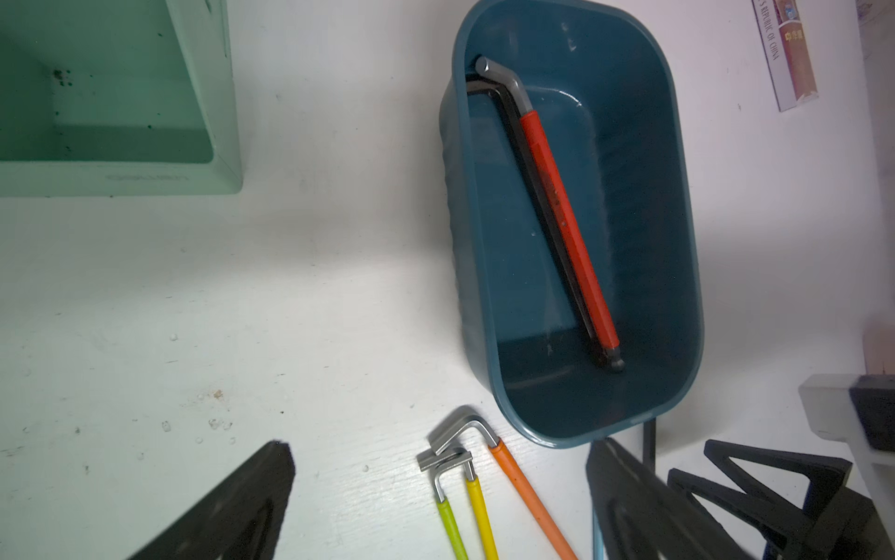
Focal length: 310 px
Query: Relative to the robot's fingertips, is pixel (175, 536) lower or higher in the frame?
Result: lower
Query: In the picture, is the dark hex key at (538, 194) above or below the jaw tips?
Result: above
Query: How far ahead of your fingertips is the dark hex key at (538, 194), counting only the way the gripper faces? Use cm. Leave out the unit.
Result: 18.3
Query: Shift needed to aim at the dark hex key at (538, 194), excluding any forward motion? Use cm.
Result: right 7.6, then up 3.1
